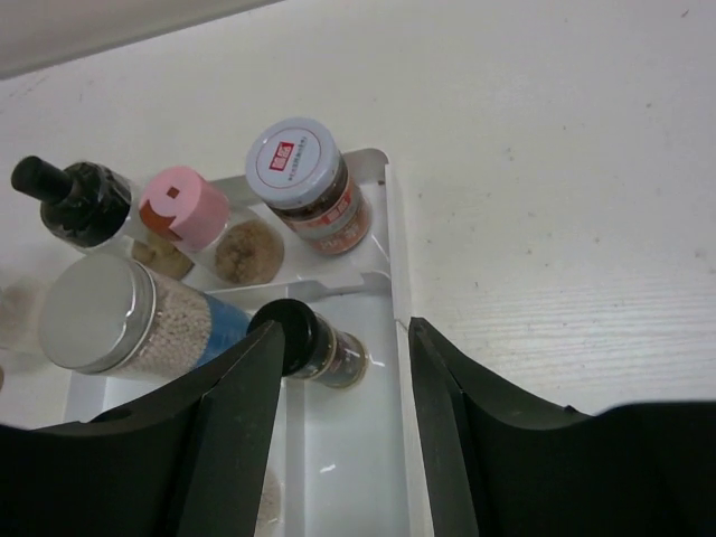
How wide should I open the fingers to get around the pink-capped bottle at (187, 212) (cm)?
4.6 cm
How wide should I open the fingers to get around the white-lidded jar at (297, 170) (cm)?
5.5 cm
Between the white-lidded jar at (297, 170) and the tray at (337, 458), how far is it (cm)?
19.3 cm
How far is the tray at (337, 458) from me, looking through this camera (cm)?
30.0 cm
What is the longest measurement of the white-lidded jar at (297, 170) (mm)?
105 mm
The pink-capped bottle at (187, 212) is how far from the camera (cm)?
26.9 cm
